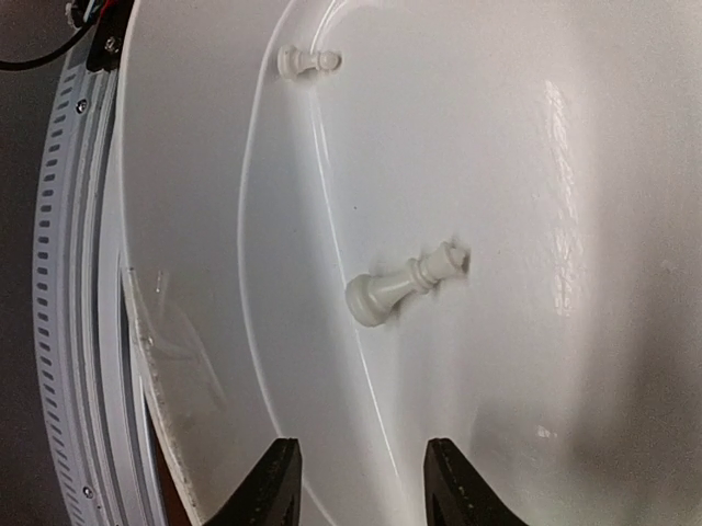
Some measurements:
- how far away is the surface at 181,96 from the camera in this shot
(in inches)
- I'd estimate 4.9 in.
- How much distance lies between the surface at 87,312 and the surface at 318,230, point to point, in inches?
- ~6.3 in
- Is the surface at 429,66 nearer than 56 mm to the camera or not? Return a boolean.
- False
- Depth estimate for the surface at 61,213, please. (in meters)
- About 0.193 m from the camera.
